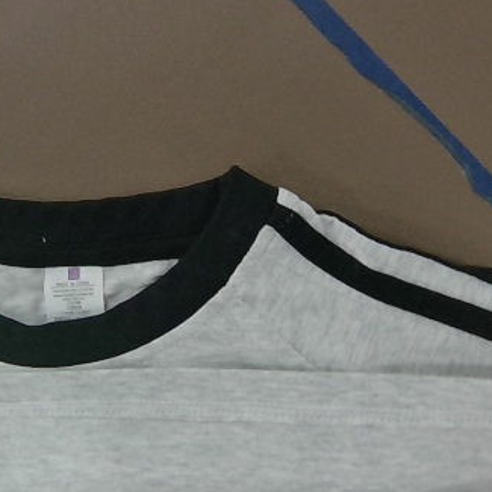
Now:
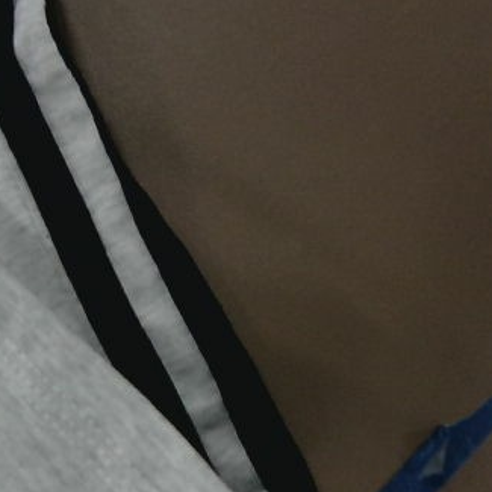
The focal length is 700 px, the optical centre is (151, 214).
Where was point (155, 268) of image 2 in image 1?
out of view
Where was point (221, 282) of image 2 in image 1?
out of view
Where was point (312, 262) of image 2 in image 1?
out of view
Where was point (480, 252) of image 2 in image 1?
out of view
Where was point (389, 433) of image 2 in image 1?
out of view
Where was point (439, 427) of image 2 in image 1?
out of view
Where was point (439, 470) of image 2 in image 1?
out of view
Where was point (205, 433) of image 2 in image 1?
out of view
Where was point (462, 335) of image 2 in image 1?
out of view
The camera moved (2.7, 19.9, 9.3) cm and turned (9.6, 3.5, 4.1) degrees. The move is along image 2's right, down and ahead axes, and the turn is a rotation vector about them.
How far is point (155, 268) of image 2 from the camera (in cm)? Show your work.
In image 1: out of view, so can't triangulate
Estimated depth: about 17.5 cm
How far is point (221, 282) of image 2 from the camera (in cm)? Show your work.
In image 1: out of view, so can't triangulate
Estimated depth: about 17.4 cm
